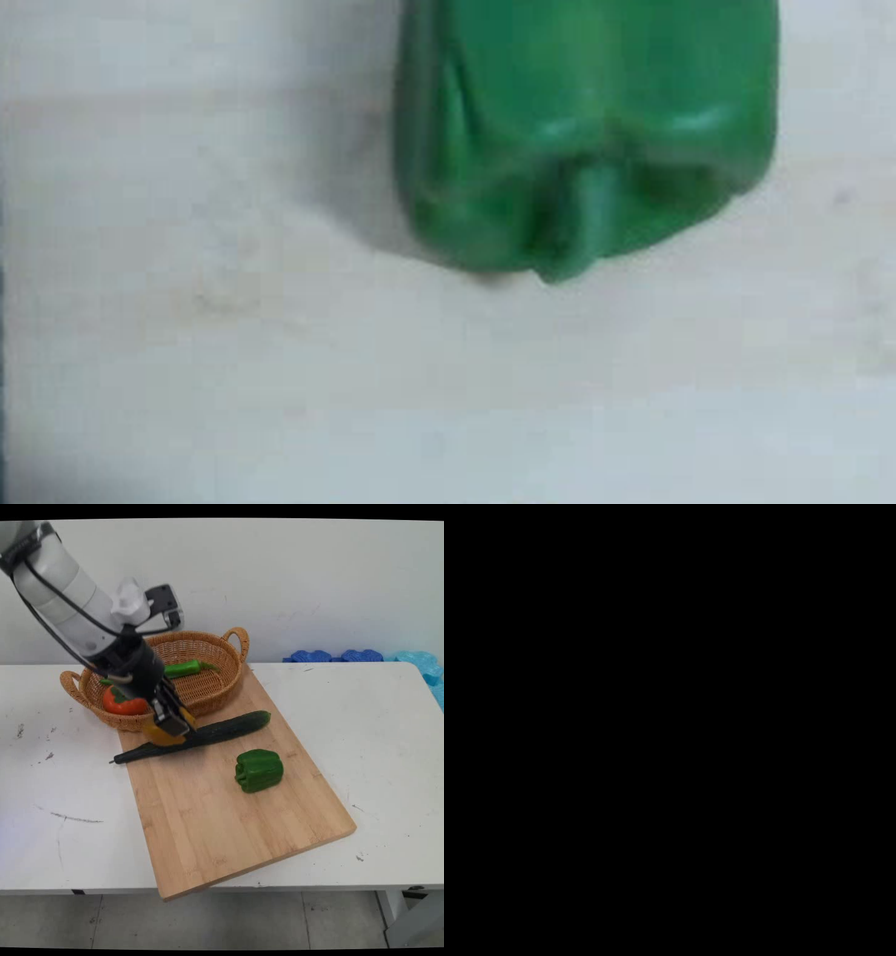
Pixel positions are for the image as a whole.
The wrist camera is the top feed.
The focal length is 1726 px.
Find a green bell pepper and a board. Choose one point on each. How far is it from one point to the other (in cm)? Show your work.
Green bell pepper: at (588, 21), depth: about 28.7 cm
Board: at (224, 342), depth: about 33.6 cm
Gap in the image plane: about 7.7 cm
Depth gap = 33.6 - 28.7 = 4.9 cm
Straight-line distance = sqrt(gap in the image plane^2 + depth gap^2) = sqrt(7.7^2 + 4.9^2) = 9.1 cm
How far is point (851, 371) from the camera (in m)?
0.343
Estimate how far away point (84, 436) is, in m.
0.331
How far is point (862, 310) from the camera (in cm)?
34.5
